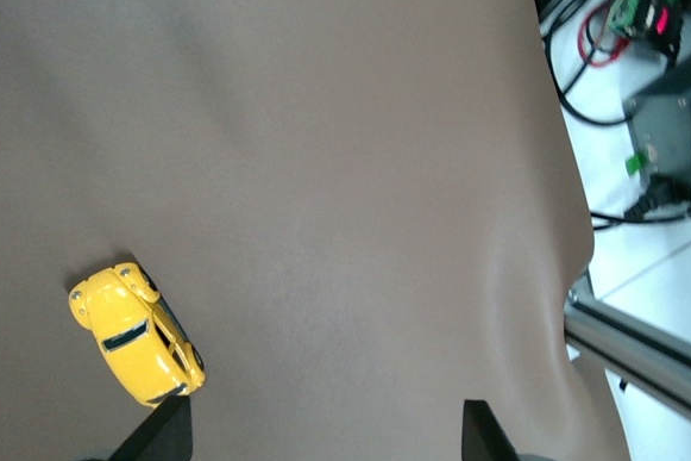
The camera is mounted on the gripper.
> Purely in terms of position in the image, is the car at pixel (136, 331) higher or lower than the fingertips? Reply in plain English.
In the image, the car at pixel (136, 331) appears higher than the fingertips.
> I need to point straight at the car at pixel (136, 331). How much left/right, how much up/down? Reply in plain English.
In the plane perpendicular to the gripper's axis, the tool must move to align with the car at pixel (136, 331) by 5.0 inches left and 0.0 inches up.
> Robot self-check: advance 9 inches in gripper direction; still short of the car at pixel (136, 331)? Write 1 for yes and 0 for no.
0
